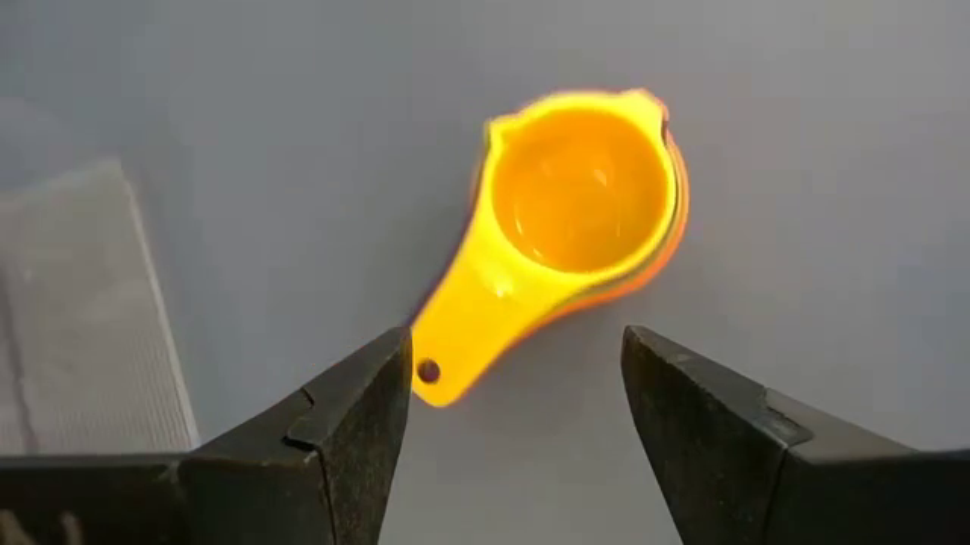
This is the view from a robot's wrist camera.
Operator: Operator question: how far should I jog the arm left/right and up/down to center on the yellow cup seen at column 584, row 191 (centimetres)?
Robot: 2.9 cm to the right and 1.7 cm up
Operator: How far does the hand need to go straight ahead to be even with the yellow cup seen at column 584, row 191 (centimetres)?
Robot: 10.6 cm
